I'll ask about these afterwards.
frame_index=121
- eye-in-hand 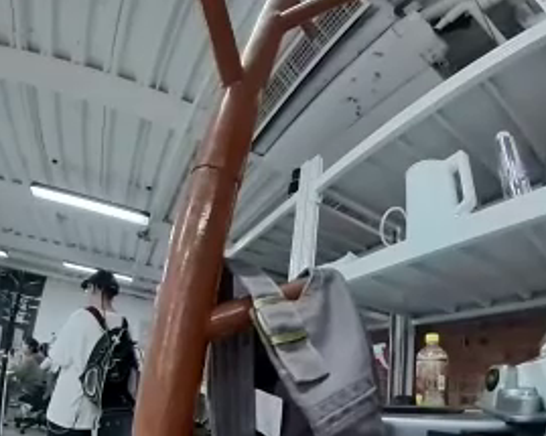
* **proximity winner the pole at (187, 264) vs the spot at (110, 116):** The pole at (187, 264).
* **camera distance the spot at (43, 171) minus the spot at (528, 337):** 236.0 centimetres.
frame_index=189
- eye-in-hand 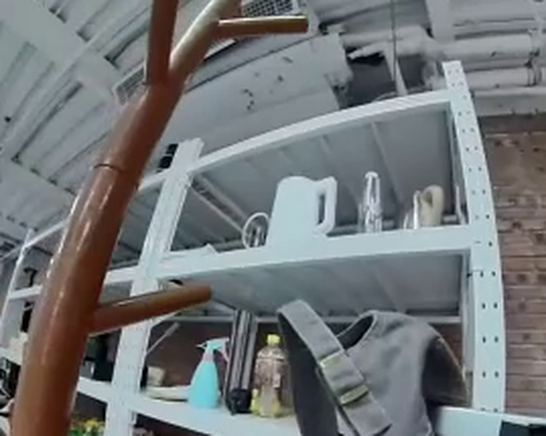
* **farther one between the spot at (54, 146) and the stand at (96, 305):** The spot at (54, 146).
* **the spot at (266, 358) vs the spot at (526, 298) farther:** The spot at (526, 298).
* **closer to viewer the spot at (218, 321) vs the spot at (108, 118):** The spot at (218, 321).
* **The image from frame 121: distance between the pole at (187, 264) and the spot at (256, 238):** 148.1 centimetres.
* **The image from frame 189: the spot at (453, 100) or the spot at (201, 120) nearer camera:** The spot at (453, 100).
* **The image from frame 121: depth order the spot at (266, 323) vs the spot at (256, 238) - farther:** The spot at (256, 238).
